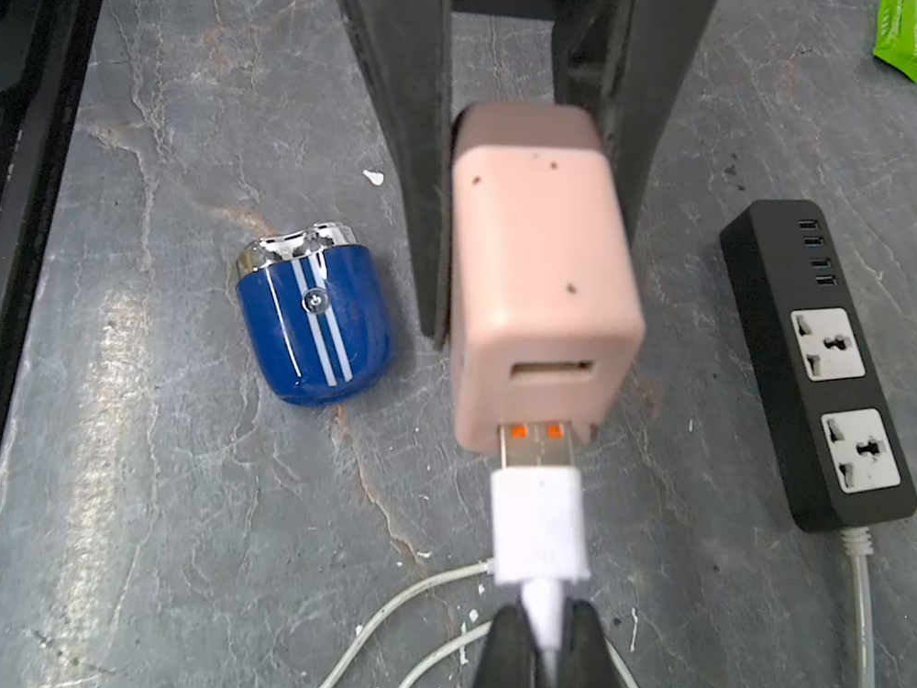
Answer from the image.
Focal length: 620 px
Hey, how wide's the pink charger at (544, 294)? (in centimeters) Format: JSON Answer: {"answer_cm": 2.6}
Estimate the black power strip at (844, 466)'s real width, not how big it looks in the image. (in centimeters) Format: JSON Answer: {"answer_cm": 5.7}
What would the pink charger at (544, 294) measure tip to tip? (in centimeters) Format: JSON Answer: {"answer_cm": 4.8}
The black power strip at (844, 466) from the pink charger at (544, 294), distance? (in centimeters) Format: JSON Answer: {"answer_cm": 26.4}
